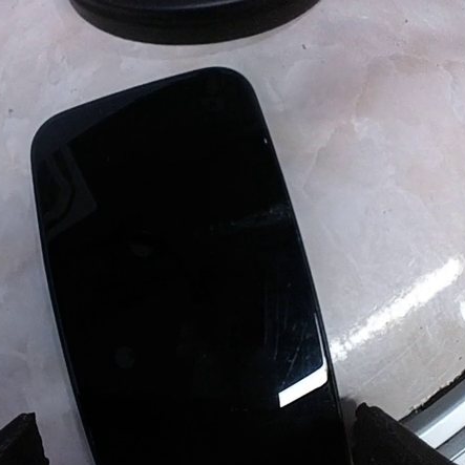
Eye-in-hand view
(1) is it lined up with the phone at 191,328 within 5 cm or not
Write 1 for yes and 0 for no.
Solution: 1
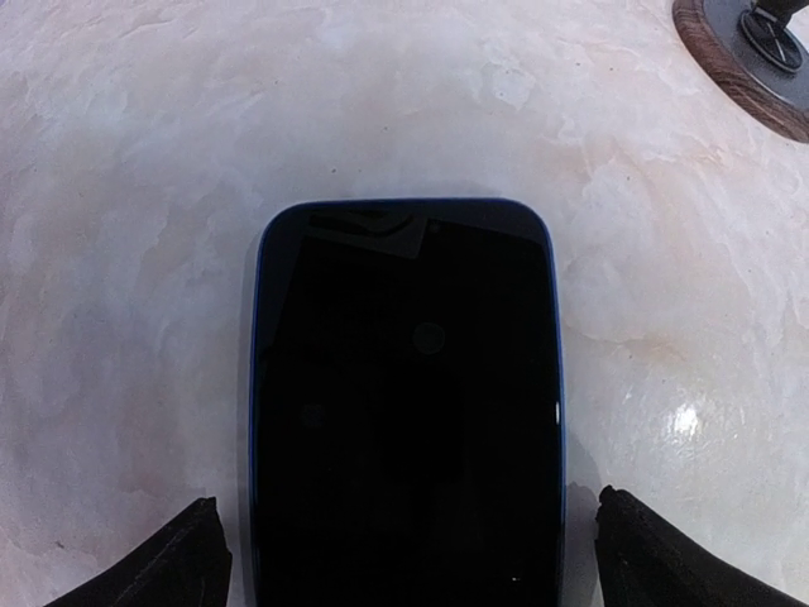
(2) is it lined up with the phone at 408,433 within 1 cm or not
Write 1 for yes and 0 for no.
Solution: 0
